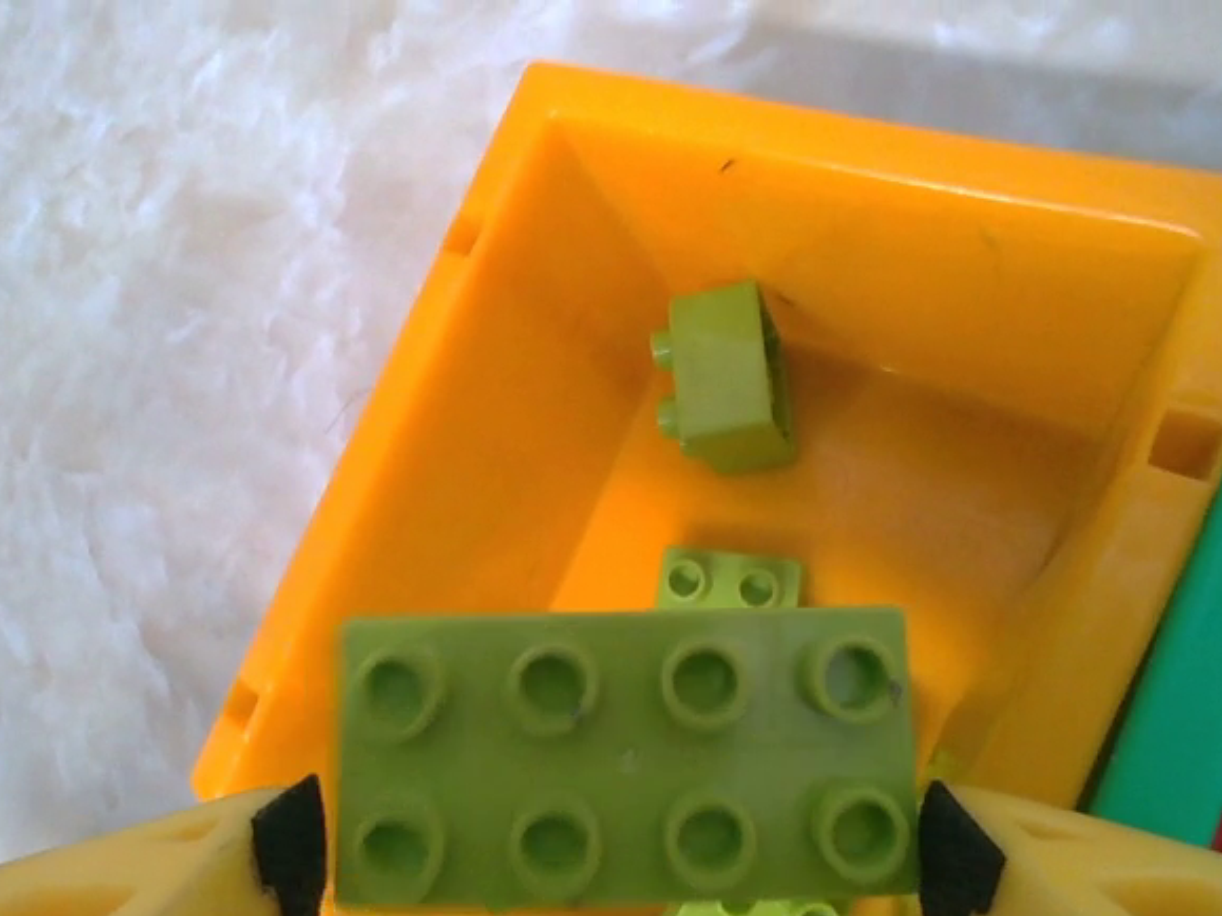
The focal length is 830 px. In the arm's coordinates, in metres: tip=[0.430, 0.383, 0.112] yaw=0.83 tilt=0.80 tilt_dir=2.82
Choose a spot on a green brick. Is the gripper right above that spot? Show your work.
Green brick: pixel (623, 760)
Where the gripper would land: (617, 829)
Error right in the image ≈ 0.004 m
Error up in the image ≈ 0.008 m
Image right, in the arm's axes = (cos(yaw), sin(yaw)) = (cos(0.83), sin(0.83)) = (0.675, 0.738)
Image up, in the arm's axes = (-sin(yaw), cos(yaw)) = (-0.738, 0.675)
Move = error right · image right + error up · image up = 0.004 · (0.675, 0.738) + 0.008 · (-0.738, 0.675) = (-0.003, 0.008) m
New position = tip + move = (0.430, 0.383) + (-0.003, 0.008) = (0.427, 0.391) m
Distance to move = √((-0.003)² + 0.008²) = 0.009 m
Lined up (within 0.02 m)? 0.009 < 0.02, so yes
